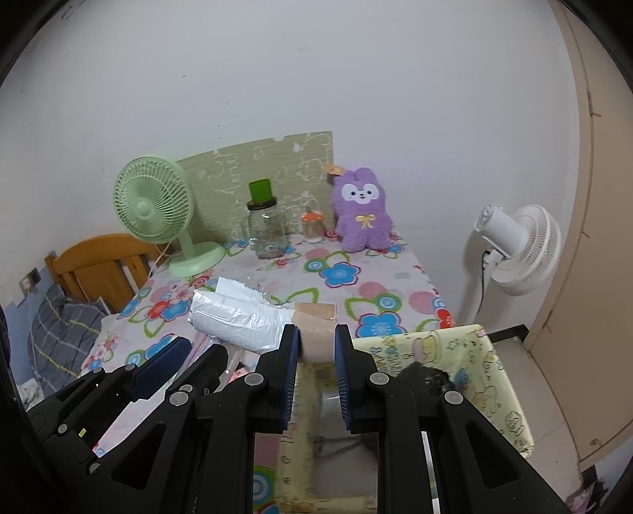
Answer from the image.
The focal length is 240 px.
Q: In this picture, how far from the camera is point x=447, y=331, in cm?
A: 21.1 cm.
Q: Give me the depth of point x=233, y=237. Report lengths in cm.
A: 70.8 cm.
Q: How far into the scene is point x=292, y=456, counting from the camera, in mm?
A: 140 mm.
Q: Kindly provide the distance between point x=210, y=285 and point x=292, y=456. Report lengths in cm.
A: 44.6 cm.
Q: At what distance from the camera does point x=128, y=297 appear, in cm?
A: 79.9 cm.
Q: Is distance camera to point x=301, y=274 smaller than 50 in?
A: Yes.
